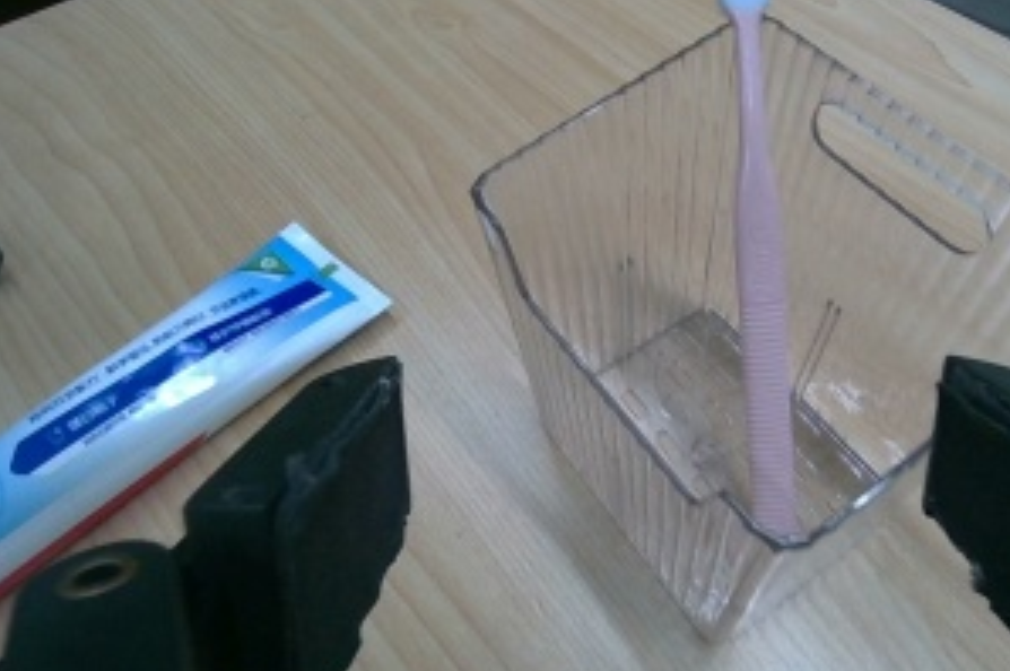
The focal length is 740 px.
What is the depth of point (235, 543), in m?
0.06
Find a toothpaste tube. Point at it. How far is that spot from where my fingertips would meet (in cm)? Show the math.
Where the fingertips would meet: at (663, 401), depth ~ 11.2 cm
Toothpaste tube: at (5, 510), depth ~ 21.1 cm
Ahead = object depth - fingertip depth = 21.1 - 11.2 = 9.9 cm
Right of the fingertips ~ -18.2 cm
Down from the fingertips ~ 3.7 cm
Straight-line distance = sqrt(ahead**2 + right**2 + down**2) = sqrt(9.9**2 + (-18.2)**2 + 3.7**2) = 21.0 cm
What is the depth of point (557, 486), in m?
0.24
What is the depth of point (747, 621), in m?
0.19
